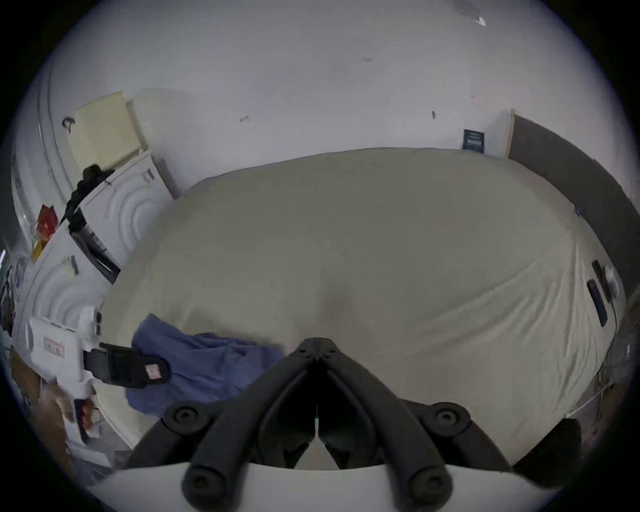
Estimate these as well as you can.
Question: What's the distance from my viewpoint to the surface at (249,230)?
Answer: The depth is 18.0in.

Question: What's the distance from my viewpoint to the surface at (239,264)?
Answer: The depth is 14.8in.

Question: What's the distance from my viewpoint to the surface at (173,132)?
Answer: The depth is 28.4in.

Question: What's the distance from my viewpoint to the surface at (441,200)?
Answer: The depth is 16.8in.

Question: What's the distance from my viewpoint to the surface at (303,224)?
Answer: The depth is 17.2in.

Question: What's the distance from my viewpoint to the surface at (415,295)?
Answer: The depth is 10.6in.

